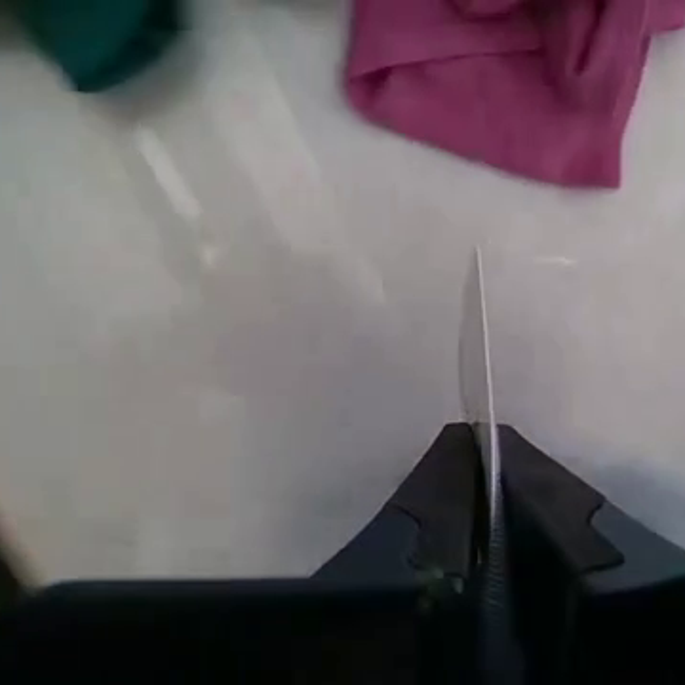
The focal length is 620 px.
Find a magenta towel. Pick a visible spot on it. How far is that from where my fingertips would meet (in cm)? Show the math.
Where the fingertips would meet: at (482, 451), depth ≈ 10.9 cm
Magenta towel: at (499, 77), depth ≈ 26.1 cm
Ahead = object depth - fingertip depth = 26.1 - 10.9 = 15.2 cm
Right of the fingertips ≈ 2.2 cm
Down from the fingertips ≈ -13.3 cm
Straight-line distance = sqrt(ahead^2 + right^2 + down^2) = sqrt(15.2^2 + 2.2^2 + (-13.3)^2) = 20.3 cm
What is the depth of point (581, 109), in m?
0.27
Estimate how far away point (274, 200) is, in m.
0.25
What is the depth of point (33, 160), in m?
0.23
